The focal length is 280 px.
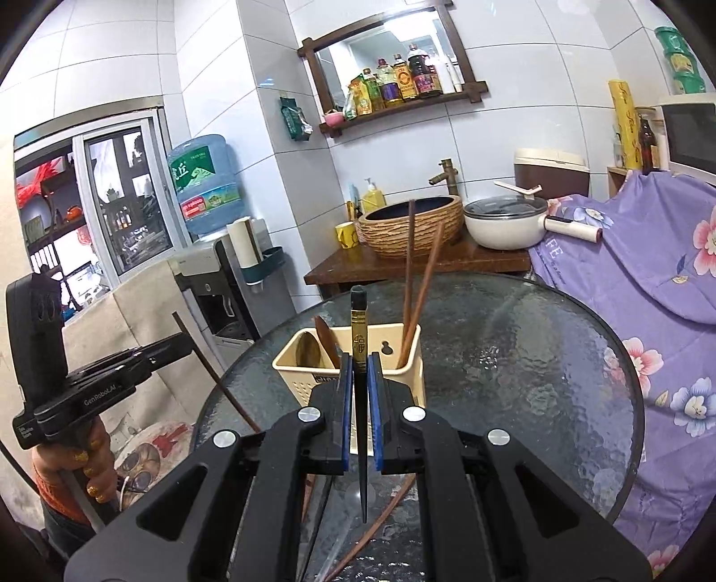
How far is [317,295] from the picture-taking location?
3.753 ft

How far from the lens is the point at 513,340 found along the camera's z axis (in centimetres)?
41.1

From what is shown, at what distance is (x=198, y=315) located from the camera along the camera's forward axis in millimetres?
1106

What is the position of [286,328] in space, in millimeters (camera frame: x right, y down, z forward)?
(-181, 101, 680)

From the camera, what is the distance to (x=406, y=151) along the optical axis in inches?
43.20

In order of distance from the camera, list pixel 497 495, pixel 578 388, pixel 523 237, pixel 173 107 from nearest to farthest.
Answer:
pixel 497 495
pixel 578 388
pixel 523 237
pixel 173 107

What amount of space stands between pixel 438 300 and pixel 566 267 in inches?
15.37

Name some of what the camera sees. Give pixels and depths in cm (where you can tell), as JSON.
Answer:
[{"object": "cream utensil holder", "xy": [298, 379], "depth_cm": 26.2}, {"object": "brown stick", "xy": [381, 519], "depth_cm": 21.1}, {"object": "black chopstick", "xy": [359, 354]}, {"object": "wooden spoon", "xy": [326, 338], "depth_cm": 29.5}, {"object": "round glass table", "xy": [515, 349]}]

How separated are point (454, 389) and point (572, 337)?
23.4cm

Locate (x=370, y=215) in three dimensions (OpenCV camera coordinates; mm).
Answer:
(49, -289, 1059)

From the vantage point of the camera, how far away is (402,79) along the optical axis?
86.8 centimetres

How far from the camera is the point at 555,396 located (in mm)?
280

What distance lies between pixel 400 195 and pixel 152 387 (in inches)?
54.85

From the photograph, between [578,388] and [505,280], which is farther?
[505,280]

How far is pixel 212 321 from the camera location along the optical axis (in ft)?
3.65

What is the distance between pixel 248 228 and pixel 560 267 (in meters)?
0.98

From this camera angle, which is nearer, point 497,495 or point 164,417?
point 497,495

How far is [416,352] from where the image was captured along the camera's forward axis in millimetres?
243
